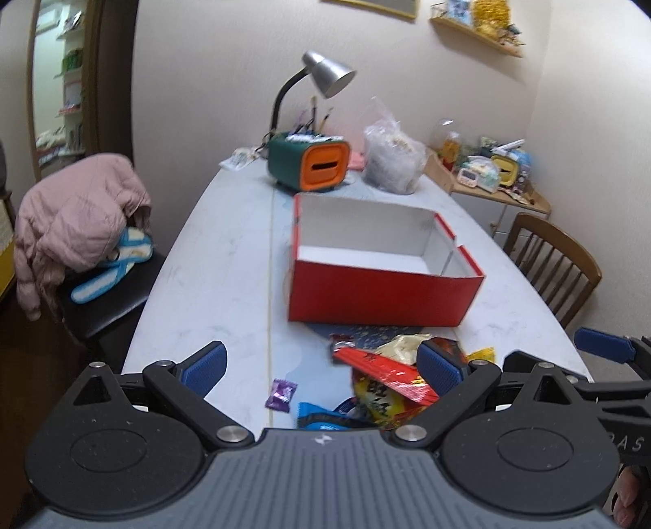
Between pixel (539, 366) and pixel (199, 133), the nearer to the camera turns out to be pixel (539, 366).
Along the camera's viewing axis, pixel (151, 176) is 115 centimetres out.
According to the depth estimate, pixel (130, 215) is 94 centimetres from the camera.
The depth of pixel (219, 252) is 53 centimetres.
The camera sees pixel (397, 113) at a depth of 112 centimetres.
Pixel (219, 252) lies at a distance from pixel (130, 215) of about 68 centimetres.
